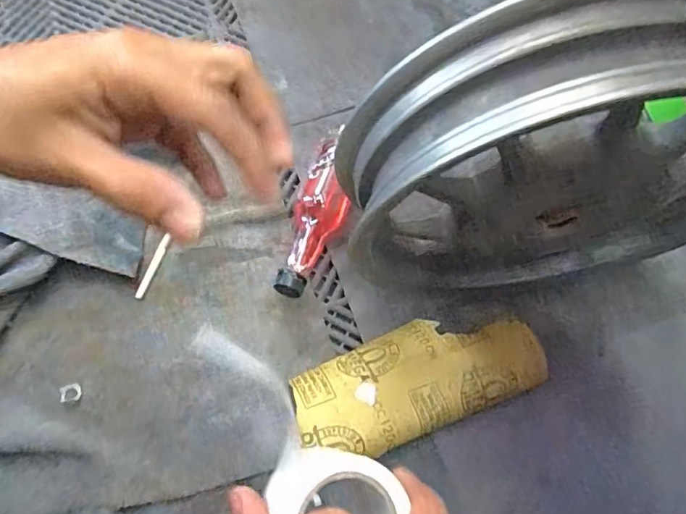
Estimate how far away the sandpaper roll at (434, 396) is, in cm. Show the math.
Edge pixels: (297, 435), (532, 331)
Real size ≈ 23.7 cm
Size in the image = √((532 - 297)² + (435 - 331)²) = 257 px
Focal length ≈ 550 px
Distance from the camera = focal length × real size / size in the image = 550 × 23.7 / 257 = 50.7 cm
